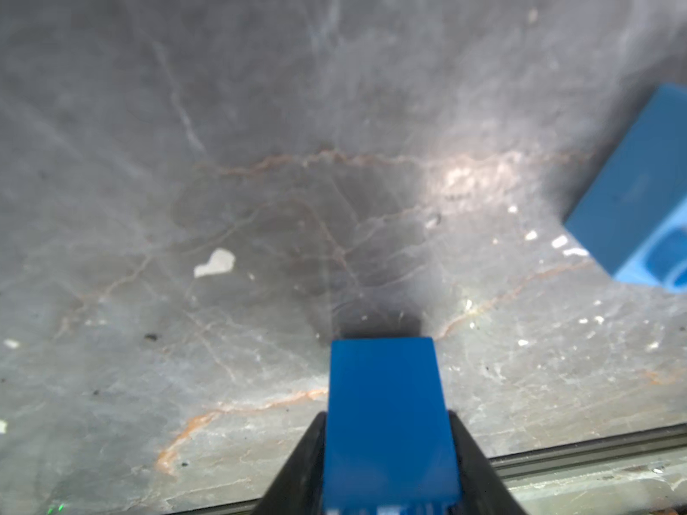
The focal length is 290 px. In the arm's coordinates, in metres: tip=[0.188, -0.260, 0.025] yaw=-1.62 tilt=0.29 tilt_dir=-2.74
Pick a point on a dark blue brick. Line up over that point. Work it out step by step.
Dark blue brick: pixel (383, 379)
Spot straight below the gripper: (377, 371)
Offset right in the image ≈ 0.001 m
Offset up in the image ≈ 0.024 m, after correcting for the viewing angle (in raw pixels, the point is below the landing spot)
Image right, in the arm's axes = (cos(yaw), sin(yaw)) = (cos(-1.62), sin(-1.62)) = (-0.049, -0.999)
Image up, in the arm's axes = (-sin(yaw), cos(yaw)) = (0.999, -0.049)
Move = offset right * image right + offset up * image up = 0.001 * (-0.049, -0.999) + 0.024 * (0.999, -0.049) = (0.024, -0.002) m
Goal = tip + move = (0.188, -0.260) + (0.024, -0.002) = (0.212, -0.262) m
Distance to move = sqrt(0.024^2 + (-0.002)^2) = 0.024 m
Lined up to begin with (within 0.02 m)? 0.024 >= 0.02, so no
